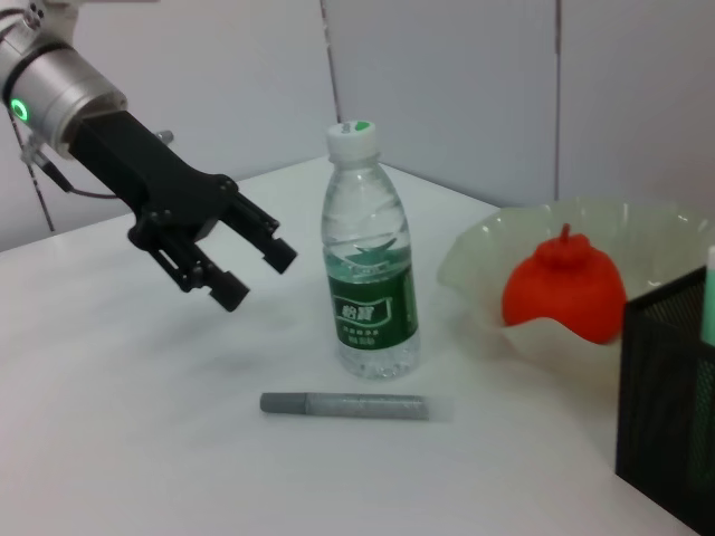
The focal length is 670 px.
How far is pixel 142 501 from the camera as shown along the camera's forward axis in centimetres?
40.3

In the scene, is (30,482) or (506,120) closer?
(30,482)

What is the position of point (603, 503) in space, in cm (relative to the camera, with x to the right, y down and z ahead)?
(12.5, 12.3, 35.9)

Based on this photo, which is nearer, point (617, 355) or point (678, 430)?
point (678, 430)

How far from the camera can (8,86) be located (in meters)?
0.440

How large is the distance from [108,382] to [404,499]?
26.4cm

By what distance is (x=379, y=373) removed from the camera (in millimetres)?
473

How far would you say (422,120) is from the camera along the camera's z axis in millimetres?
801

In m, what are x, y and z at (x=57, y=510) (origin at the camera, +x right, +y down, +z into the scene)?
(-0.182, 0.143, 0.405)

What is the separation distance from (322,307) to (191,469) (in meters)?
0.198

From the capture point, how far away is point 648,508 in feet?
1.155

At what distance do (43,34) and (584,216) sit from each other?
0.425 meters

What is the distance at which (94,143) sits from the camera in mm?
436

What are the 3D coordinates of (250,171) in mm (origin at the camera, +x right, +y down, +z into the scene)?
(-158, -136, 937)

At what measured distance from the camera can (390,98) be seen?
2.764 feet

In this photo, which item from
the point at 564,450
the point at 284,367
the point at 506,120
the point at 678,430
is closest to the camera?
the point at 678,430

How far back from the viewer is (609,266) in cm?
47.7

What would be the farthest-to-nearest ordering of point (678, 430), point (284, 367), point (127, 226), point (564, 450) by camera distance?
point (127, 226) > point (284, 367) > point (564, 450) > point (678, 430)

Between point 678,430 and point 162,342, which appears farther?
point 162,342

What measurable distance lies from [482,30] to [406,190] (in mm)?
209

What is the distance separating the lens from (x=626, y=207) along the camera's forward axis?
0.559 m

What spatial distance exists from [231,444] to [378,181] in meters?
0.194

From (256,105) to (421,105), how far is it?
0.784ft
